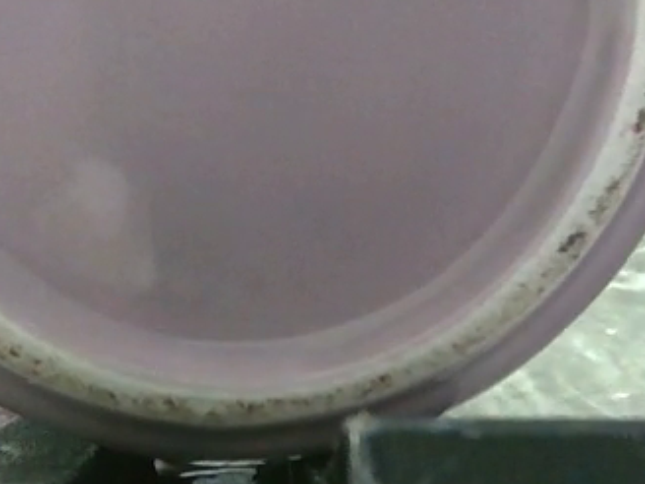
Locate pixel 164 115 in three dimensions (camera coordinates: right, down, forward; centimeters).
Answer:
(-1.4, -1.1, 6.8)

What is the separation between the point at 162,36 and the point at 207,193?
1.5 centimetres

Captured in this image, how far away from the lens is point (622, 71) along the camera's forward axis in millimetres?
72

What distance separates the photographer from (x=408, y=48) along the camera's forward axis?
71 millimetres

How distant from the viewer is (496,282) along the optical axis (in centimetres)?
7.3

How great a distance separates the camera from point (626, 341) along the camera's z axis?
0.472 m

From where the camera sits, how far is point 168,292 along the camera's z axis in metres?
0.071

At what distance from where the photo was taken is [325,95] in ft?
0.230

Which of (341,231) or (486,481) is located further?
(341,231)

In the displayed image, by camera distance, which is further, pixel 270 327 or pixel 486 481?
pixel 270 327

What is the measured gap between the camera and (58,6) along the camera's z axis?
6.5cm

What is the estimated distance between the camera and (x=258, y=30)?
0.224ft

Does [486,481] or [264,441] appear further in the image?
[264,441]

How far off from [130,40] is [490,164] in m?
0.035

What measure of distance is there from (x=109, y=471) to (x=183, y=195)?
0.025m

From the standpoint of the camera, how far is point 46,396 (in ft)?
0.222

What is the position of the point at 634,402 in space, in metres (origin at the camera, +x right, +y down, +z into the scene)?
(0.171, 0.088, 0.443)

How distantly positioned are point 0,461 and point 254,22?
0.046 m

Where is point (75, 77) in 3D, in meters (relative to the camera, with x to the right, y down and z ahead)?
(-0.022, -0.015, 0.067)
